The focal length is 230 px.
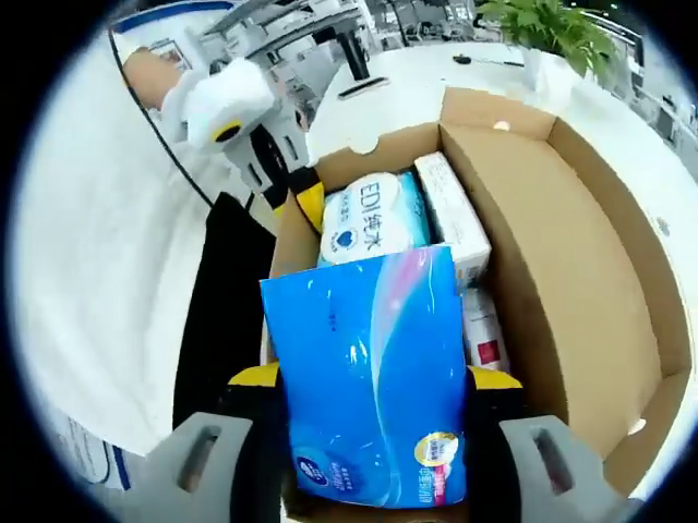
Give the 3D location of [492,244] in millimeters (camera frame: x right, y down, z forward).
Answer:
(73, -12, 117)

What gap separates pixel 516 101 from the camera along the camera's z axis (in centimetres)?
13.9

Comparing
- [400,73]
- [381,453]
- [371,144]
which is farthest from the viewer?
[400,73]

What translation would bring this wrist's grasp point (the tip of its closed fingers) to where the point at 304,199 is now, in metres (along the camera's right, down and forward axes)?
(-0.062, -0.112, 0.057)

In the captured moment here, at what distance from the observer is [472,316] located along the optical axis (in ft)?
0.415

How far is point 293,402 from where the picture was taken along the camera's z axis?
8.5 cm

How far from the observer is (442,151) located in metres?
0.171

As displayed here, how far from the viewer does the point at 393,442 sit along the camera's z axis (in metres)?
0.073

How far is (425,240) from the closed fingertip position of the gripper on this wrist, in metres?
0.077

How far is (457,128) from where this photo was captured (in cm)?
15.3

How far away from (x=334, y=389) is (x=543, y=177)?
169mm

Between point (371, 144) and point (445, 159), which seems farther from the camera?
point (371, 144)

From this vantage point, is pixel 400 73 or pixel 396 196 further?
pixel 400 73

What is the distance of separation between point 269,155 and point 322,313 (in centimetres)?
14.7

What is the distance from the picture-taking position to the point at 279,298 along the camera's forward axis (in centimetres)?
9.4

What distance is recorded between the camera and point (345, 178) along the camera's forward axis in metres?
0.191

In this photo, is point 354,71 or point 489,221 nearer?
point 489,221

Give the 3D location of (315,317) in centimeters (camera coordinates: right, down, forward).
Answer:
(-2.0, 2.0, 8.9)

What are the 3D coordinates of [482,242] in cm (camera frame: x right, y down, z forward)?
(6.4, -1.3, 11.3)

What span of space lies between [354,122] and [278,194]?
22.4 centimetres

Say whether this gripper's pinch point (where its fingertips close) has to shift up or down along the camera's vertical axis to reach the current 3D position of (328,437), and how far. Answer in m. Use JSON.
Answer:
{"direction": "down", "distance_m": 0.018}

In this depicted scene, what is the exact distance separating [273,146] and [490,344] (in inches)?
8.19

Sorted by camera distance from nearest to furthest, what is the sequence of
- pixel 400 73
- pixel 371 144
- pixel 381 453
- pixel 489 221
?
pixel 381 453 < pixel 489 221 < pixel 371 144 < pixel 400 73

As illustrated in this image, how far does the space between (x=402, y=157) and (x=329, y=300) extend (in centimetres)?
14.8

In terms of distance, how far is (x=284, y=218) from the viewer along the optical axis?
16.5 centimetres

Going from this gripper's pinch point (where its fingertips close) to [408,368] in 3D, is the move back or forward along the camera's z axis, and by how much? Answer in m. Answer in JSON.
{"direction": "back", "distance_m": 0.049}

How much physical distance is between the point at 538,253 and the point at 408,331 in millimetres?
71
